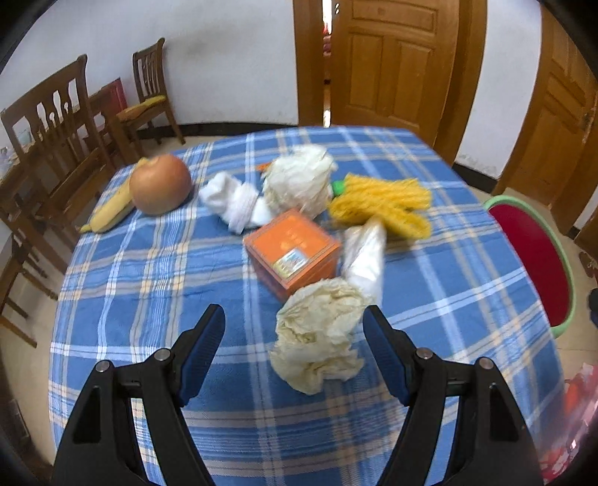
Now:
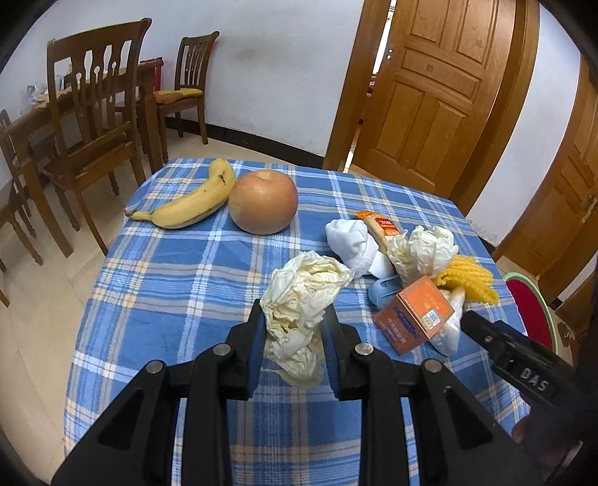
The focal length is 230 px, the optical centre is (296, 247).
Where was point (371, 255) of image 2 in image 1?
[245, 204]
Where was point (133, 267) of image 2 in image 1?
[80, 269]
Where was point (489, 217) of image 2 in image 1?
[482, 148]
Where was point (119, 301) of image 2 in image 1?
[72, 297]
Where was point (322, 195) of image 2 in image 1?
[234, 160]
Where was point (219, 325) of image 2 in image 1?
[126, 299]
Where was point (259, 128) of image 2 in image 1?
[229, 114]
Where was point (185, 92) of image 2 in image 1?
[148, 102]
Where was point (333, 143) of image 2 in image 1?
[302, 109]
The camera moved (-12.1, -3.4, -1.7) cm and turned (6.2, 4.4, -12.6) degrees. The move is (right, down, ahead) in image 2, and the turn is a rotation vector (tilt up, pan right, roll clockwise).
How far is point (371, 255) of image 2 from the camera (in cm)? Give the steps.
Match in image 1: (245, 204)
Lens distortion: small
Corrected for the turn = (245, 204) rotated by (-6.2, -4.4, 12.6) degrees = (235, 217)
Parallax in x = 235 - 371 = -136 px
Pixels from centre = 235 - 296 = -61 px
Depth = (focal length * move right - pixels from centre * move ahead) / parallax = (230 * (-12.1) - (-61) * (-1.7)) / (-136) = (-2783 - 103.7) / (-136) = -2886.7 / (-136) = 21.2 cm
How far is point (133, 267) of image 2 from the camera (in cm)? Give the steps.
Match in image 1: (80, 269)
Lens distortion: too large to triangulate
Depth by eye ≈ 18.3 cm
